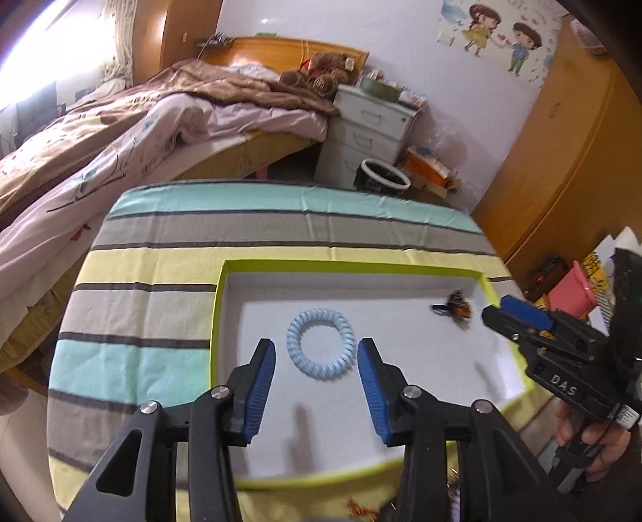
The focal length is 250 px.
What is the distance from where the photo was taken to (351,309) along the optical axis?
210mm

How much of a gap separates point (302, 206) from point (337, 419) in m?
0.230

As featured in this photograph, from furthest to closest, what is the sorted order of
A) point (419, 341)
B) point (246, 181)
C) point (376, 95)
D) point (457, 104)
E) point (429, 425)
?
point (457, 104) > point (376, 95) > point (246, 181) > point (419, 341) > point (429, 425)

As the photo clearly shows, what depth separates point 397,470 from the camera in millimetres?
133

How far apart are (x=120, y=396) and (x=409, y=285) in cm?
26.9

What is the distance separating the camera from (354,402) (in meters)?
0.160

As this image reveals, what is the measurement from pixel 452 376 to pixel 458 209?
1.628 m

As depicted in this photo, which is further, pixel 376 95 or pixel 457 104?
pixel 457 104

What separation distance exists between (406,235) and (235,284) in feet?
0.735

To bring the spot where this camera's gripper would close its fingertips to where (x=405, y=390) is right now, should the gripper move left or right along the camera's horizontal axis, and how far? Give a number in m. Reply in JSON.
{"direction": "right", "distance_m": 0.031}

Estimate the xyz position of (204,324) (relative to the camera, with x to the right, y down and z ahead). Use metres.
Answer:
(-0.087, 0.033, 0.171)

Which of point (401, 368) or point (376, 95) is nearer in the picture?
point (401, 368)

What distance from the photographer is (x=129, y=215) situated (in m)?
0.217

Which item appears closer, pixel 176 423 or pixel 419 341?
pixel 176 423

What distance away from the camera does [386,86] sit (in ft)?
2.810

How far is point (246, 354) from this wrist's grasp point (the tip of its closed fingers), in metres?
0.064

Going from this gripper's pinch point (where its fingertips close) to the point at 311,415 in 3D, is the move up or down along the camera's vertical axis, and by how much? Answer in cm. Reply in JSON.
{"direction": "down", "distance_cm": 5.6}

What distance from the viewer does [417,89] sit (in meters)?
1.073

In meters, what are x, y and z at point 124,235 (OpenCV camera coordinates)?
(-0.206, -0.049, 0.200)

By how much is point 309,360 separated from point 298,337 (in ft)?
0.070

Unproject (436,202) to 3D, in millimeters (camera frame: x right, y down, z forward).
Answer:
(709, -473, 1304)

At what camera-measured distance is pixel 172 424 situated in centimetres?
6.3

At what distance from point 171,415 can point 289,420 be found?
95 mm

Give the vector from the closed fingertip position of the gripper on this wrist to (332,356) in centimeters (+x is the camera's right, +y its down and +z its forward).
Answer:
(1.1, 2.2, 5.0)

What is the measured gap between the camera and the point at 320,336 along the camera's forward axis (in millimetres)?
188

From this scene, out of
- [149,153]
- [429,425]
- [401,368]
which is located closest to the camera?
[429,425]

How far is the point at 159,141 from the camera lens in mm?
422
